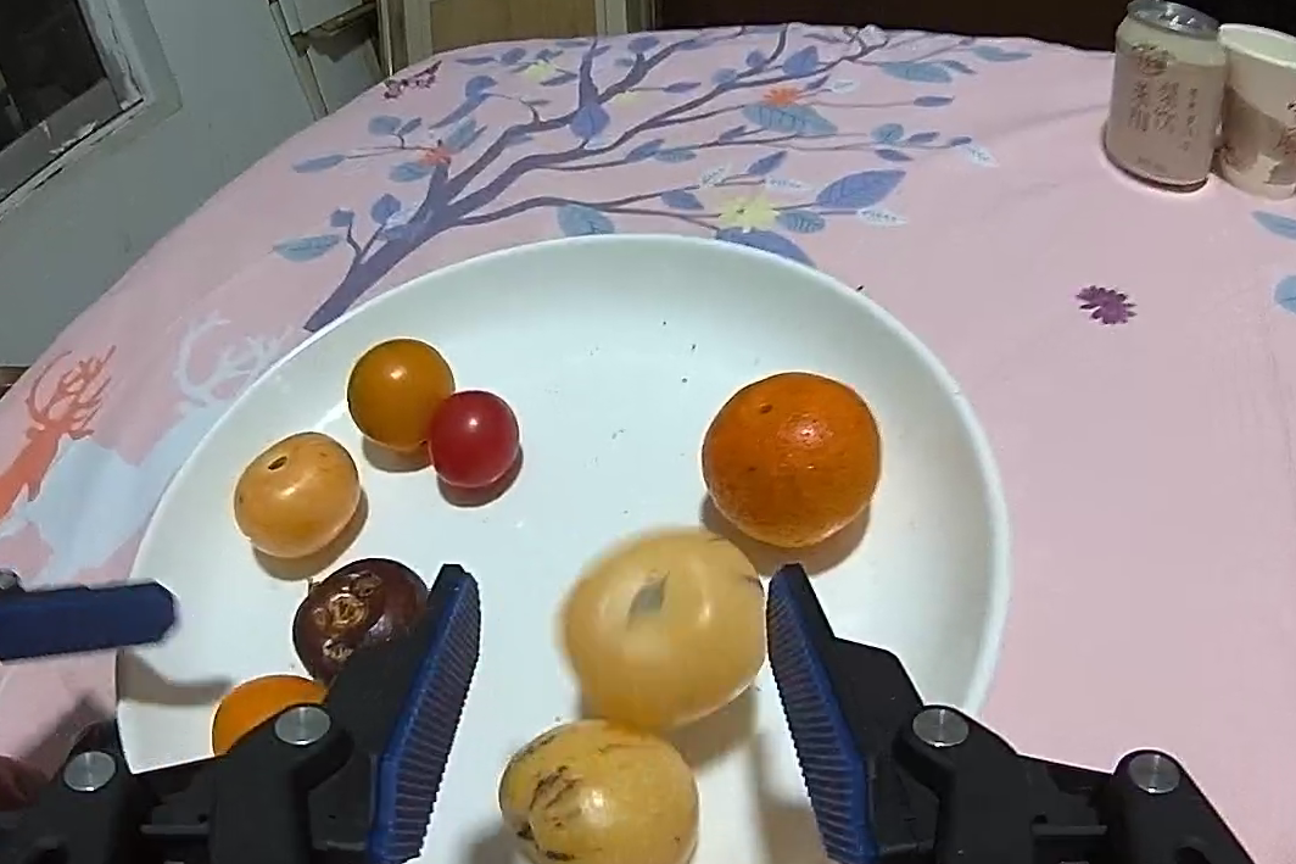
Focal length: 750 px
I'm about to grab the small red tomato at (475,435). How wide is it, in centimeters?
2.9 centimeters.

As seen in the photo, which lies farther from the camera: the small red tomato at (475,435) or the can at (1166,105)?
The can.

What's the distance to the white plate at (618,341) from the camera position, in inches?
10.9 inches.

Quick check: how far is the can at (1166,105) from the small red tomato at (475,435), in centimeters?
36.3 centimeters.

